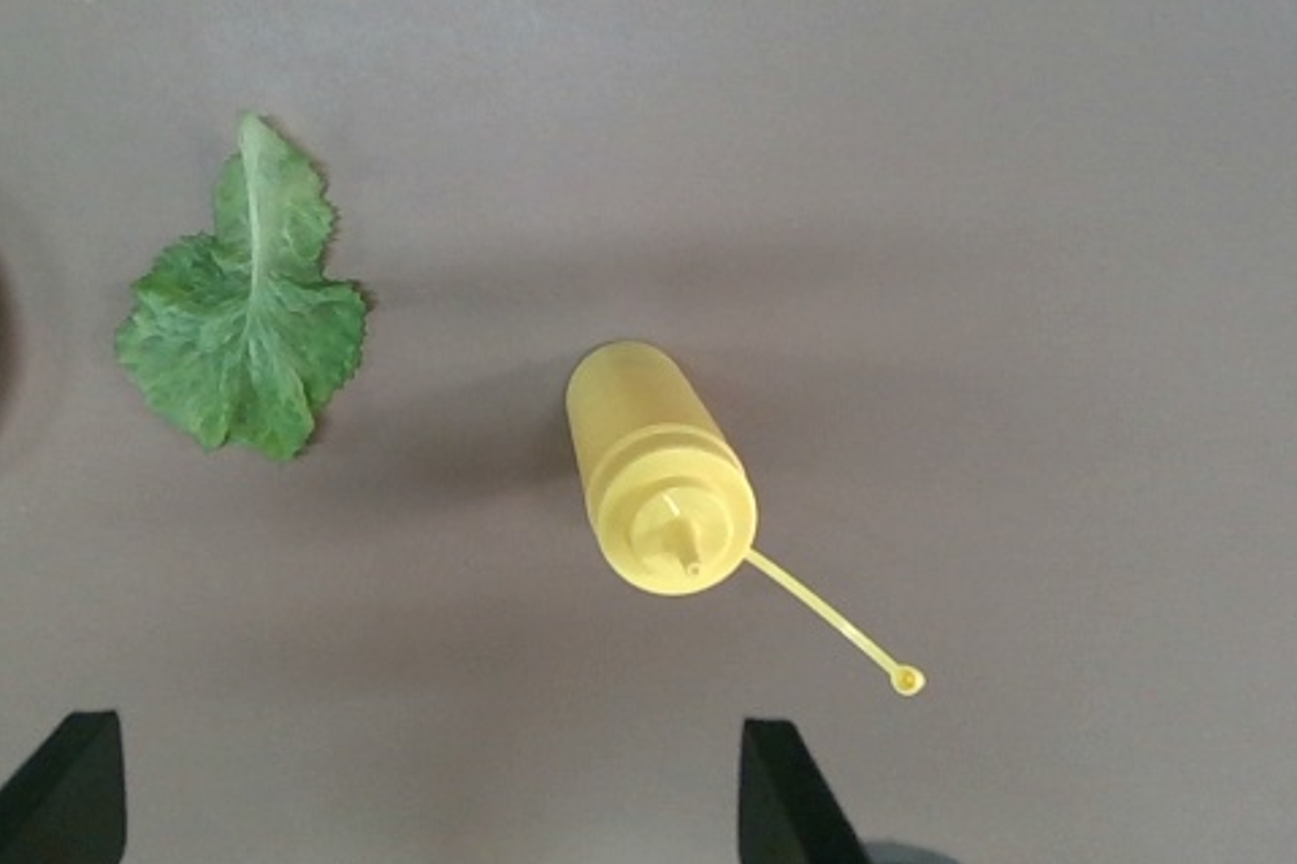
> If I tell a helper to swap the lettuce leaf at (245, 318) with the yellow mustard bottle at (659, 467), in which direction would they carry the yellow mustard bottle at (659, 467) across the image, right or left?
left
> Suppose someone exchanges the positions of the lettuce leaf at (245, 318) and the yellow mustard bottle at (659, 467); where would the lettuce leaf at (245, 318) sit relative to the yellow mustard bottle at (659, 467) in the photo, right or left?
right
